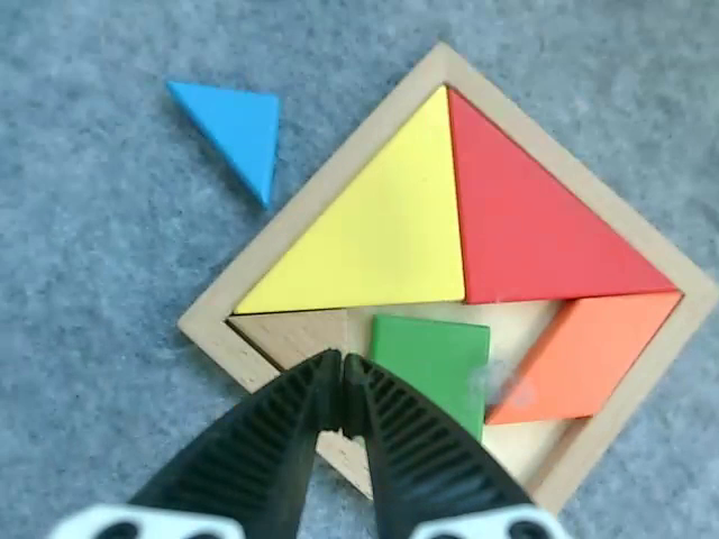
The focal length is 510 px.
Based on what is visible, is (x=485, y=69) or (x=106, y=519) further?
(x=485, y=69)

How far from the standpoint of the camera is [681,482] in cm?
16.3

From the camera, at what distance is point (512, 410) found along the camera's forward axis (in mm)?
150

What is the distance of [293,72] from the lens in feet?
0.540

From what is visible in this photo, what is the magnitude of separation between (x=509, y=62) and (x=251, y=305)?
119 millimetres

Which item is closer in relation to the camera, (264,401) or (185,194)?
(264,401)

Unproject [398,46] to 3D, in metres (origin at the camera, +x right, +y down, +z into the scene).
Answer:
(0.008, -0.075, 0.170)

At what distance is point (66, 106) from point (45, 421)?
93 millimetres

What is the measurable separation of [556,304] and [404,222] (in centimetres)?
5.5

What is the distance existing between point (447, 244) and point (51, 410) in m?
0.124

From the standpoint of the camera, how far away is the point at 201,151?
6.20 inches

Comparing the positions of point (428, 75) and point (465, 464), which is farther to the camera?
point (428, 75)

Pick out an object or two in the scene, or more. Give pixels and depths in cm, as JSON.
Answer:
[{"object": "red triangle", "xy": [528, 219], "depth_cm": 15.8}, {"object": "yellow triangle", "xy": [375, 230], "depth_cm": 15.2}, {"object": "green square", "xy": [431, 359], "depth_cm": 14.9}, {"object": "square wooden tray", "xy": [214, 334], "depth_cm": 14.4}]

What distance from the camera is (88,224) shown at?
151 mm

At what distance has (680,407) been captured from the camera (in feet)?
0.545

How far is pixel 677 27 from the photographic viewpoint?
18.3 centimetres

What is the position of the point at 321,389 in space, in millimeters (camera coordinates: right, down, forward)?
(-11, 26, 110)

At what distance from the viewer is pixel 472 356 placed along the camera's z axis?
0.151 metres
